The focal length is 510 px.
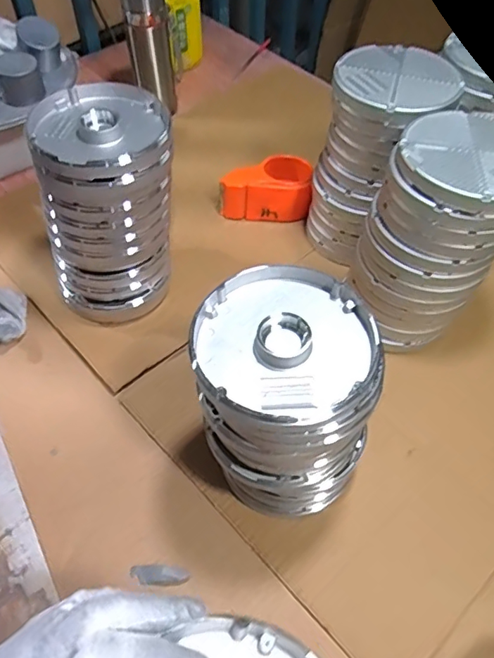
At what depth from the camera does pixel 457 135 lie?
48.3cm

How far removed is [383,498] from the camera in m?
0.512

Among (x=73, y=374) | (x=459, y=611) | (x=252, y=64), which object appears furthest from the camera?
(x=252, y=64)

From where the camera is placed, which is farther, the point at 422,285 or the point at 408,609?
the point at 422,285

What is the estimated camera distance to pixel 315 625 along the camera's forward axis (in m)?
0.451

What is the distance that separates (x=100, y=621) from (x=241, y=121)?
0.787 m

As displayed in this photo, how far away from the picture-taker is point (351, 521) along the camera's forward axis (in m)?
0.499

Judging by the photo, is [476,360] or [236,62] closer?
[476,360]

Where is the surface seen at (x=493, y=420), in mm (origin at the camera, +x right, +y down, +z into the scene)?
(270, 101, 558)

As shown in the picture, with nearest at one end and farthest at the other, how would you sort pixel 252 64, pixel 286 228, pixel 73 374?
pixel 73 374 < pixel 286 228 < pixel 252 64

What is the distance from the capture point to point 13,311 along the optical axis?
2.059ft

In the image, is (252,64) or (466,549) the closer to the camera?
(466,549)

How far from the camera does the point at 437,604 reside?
45.8 cm

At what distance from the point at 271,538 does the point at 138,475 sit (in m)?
0.150

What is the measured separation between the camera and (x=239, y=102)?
2.830 feet

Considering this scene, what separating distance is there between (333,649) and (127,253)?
0.430 metres

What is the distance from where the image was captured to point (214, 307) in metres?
0.397

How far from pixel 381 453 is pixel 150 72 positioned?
697 millimetres

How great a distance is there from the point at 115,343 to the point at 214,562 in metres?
0.272

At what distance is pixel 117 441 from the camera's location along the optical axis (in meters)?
0.548

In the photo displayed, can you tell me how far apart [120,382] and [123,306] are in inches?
3.69

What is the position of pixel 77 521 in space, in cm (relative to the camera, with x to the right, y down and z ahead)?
(-16.6, 18.9, 50.1)

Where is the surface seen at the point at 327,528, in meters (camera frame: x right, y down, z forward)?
(0.078, 0.193, 0.494)
